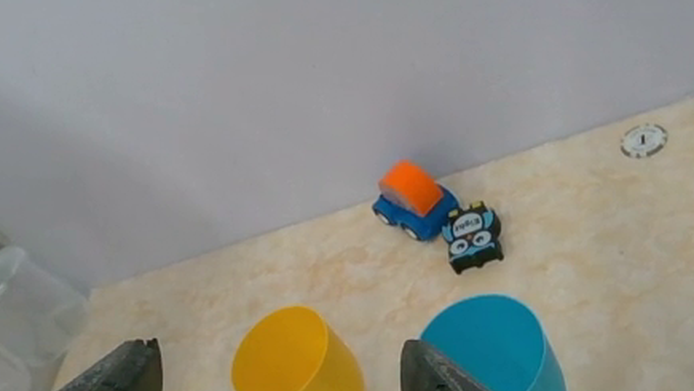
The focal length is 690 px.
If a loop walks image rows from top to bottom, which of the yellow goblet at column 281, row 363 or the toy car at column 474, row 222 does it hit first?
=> the toy car
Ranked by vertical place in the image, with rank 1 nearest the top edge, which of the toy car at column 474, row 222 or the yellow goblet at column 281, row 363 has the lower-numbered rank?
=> the toy car
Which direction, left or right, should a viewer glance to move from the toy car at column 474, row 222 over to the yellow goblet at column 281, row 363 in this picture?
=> left
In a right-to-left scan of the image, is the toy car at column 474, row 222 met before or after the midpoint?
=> before
